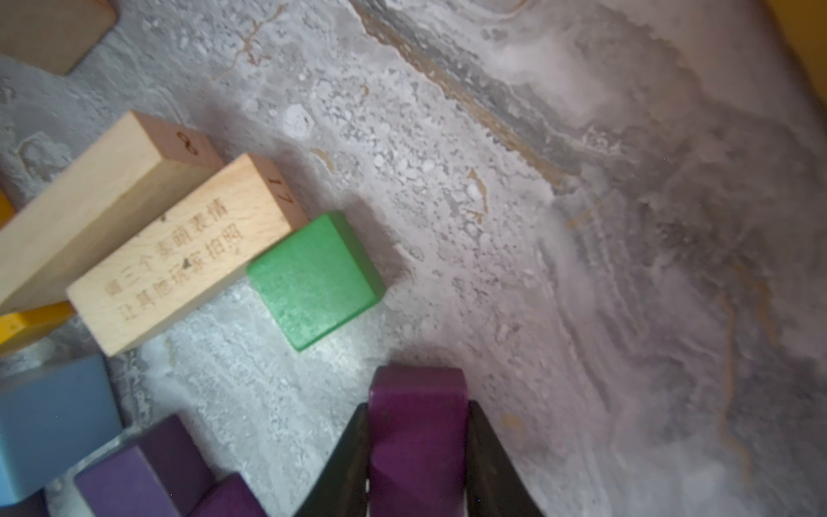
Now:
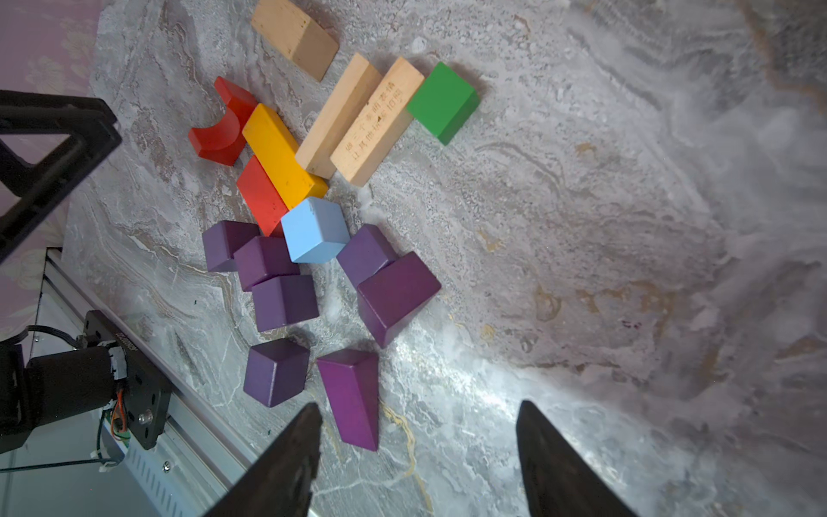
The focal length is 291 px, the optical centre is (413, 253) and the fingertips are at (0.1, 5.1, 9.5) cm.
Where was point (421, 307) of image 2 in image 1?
out of view
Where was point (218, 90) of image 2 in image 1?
out of view
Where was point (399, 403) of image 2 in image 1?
out of view
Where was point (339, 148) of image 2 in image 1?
[89, 280]
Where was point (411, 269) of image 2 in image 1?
[229, 510]
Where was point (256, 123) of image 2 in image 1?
out of view
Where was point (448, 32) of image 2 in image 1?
[357, 130]
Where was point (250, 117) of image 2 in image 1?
out of view
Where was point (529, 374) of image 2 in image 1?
out of view
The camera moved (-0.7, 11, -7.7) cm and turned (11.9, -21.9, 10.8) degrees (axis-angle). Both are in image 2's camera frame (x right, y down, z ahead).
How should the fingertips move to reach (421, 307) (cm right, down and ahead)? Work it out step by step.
Match in image 1: out of view, so can't triangulate
Depth by eye ≈ 17.3 cm
Right of the camera ≈ 0.5 cm
Down from the camera ≈ 3.0 cm
From the fingertips = (right, down, depth) − fingertips = (0.5, 3.0, 17.3) − (0.1, 5.1, 9.5) = (0.4, -2.1, 7.8) cm
Between the fingers? no
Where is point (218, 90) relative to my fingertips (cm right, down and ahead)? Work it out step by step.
Match in image 1: out of view, so can't triangulate
Depth by eye ≈ 23.2 cm
Right of the camera ≈ -15.6 cm
Down from the camera ≈ -12.1 cm
From the fingertips = (right, down, depth) − fingertips = (-15.6, -12.1, 23.2) − (0.1, 5.1, 9.5) = (-15.7, -17.2, 13.7) cm
Between the fingers? no
